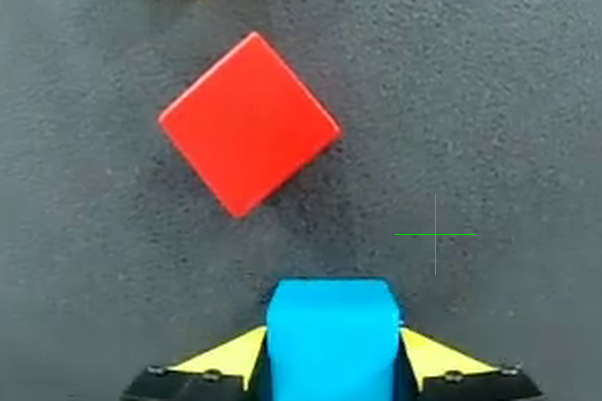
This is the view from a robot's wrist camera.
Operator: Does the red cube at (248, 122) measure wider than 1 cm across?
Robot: Yes
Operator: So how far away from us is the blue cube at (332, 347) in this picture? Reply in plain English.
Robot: Approximately 9.5 cm.
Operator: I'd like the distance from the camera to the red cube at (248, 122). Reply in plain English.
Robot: It's 9.0 cm away.
